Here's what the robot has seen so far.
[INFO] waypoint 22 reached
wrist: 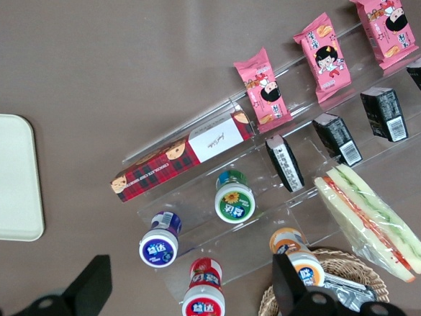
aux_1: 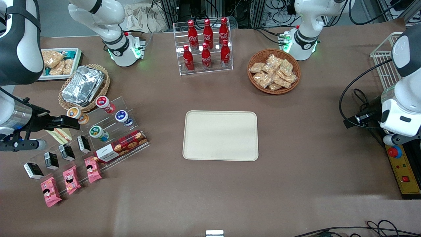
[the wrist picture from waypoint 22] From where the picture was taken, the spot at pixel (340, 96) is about 45.8 centimeters away.
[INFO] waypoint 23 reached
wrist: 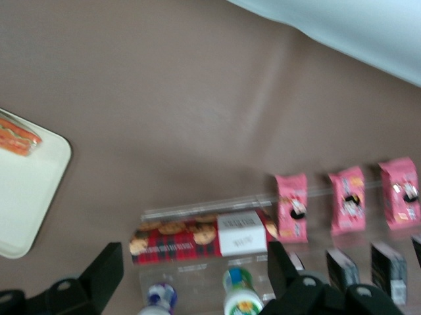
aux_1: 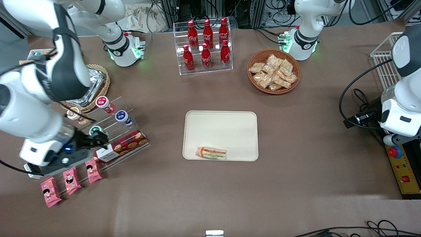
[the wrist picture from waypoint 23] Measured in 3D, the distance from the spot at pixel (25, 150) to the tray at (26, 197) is 9.6 centimeters.
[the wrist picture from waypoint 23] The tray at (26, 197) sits 50.4 centimeters from the camera.
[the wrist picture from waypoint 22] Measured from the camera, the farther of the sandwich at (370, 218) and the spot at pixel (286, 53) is the spot at pixel (286, 53).
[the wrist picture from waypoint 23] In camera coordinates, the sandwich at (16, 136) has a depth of 48.5 centimeters.
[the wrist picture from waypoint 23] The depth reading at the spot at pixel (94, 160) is 50.5 centimeters.
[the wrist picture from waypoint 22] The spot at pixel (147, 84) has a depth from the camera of 50.7 centimeters.
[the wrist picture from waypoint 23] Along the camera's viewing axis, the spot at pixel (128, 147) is 50.5 centimeters out.
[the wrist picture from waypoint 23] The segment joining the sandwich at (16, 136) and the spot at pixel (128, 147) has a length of 21.3 centimeters.
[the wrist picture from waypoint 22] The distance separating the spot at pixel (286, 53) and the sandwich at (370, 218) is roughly 30.7 centimeters.
